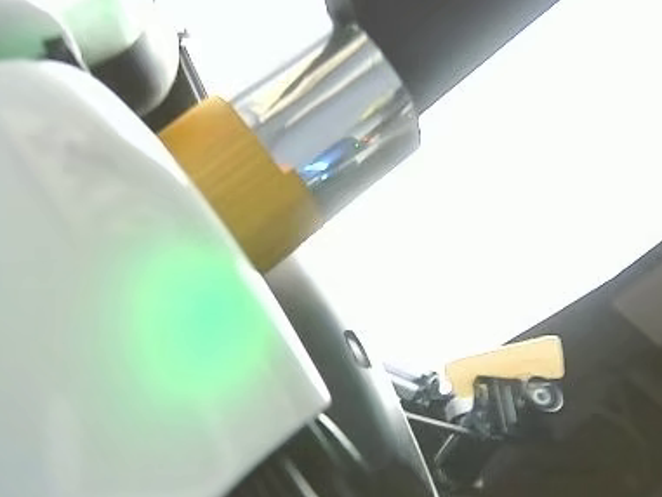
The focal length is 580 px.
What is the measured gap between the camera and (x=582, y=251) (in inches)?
23.57

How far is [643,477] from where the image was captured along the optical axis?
5.983 feet

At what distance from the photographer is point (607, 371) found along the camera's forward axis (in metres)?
1.980

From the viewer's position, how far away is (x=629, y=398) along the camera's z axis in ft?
6.314

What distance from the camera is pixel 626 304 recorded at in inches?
75.37

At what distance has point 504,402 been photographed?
31.8cm

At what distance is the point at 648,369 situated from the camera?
1.915 meters

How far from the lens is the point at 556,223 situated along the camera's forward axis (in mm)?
544

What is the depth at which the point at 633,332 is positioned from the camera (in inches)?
77.15
